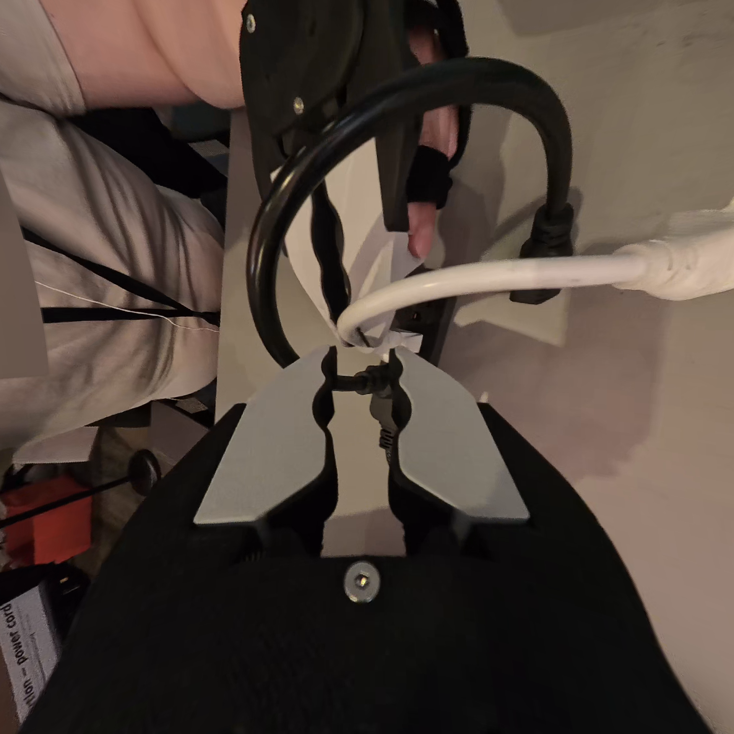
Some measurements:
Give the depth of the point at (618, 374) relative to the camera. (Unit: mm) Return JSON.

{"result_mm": 193}

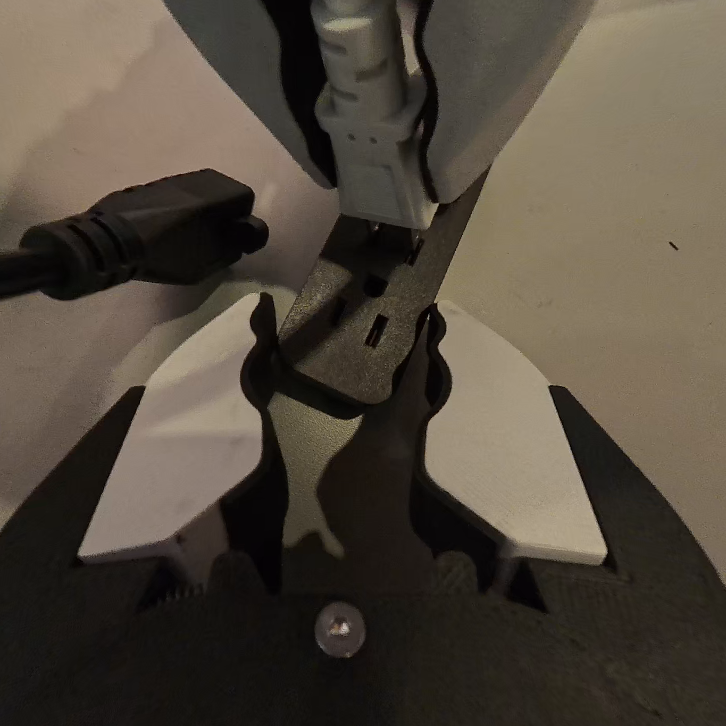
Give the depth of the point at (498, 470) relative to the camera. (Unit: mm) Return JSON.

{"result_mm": 75}

